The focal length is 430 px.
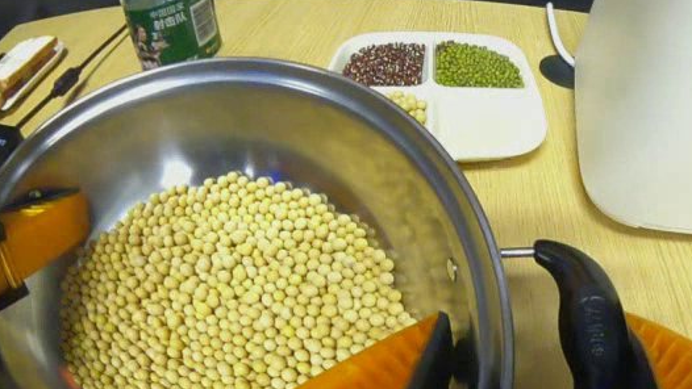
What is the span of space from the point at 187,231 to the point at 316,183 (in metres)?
0.081

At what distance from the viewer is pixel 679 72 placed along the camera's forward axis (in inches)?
4.65

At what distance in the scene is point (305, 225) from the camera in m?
0.220

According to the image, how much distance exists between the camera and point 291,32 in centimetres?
40.1

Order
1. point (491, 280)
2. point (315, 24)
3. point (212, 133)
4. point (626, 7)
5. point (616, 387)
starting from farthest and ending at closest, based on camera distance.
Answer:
1. point (315, 24)
2. point (212, 133)
3. point (626, 7)
4. point (491, 280)
5. point (616, 387)

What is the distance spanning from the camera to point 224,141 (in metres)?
0.244

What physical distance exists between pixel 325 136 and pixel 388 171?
0.143 ft

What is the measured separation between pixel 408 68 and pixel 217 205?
18.4 cm

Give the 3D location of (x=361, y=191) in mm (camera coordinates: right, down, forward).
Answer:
(8, -2, 214)

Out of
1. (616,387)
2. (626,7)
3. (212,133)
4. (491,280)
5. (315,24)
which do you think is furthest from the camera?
(315,24)

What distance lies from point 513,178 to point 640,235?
0.279 feet

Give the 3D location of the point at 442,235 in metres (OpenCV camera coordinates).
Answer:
(0.037, 0.018, 0.161)

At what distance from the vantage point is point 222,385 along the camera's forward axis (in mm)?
167

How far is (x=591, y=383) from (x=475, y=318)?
0.140 ft

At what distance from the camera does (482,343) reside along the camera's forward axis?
116 millimetres

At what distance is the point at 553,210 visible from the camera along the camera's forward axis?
0.214 metres

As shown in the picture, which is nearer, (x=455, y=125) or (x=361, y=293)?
(x=361, y=293)

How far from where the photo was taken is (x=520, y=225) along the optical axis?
0.212 m

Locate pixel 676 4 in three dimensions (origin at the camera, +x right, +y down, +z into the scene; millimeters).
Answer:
(121, -84, 109)

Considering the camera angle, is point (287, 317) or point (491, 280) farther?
point (287, 317)

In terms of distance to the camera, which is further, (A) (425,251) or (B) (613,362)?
(A) (425,251)

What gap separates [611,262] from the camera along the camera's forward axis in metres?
0.185

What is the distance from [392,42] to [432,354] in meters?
0.300
